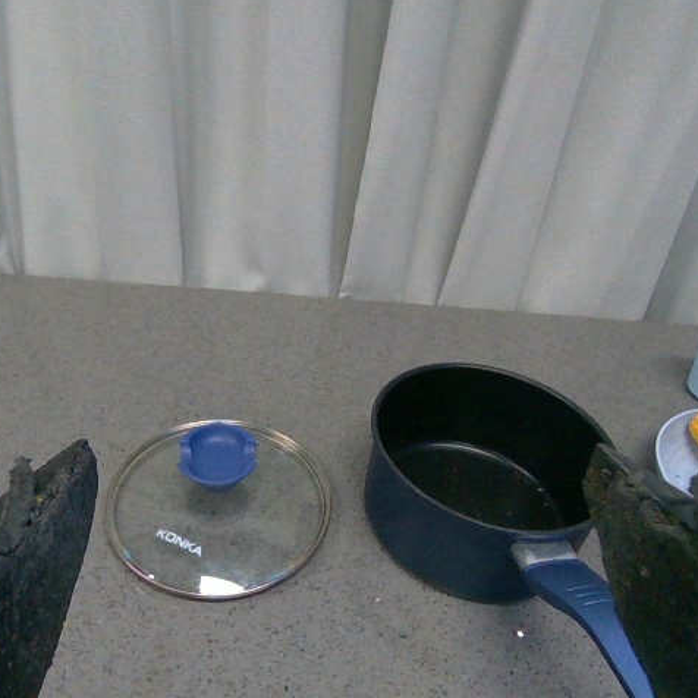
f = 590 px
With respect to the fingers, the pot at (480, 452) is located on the right.
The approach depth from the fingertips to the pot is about 31.4cm.
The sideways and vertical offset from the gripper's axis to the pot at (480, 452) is 16.1cm right and 25.6cm down.
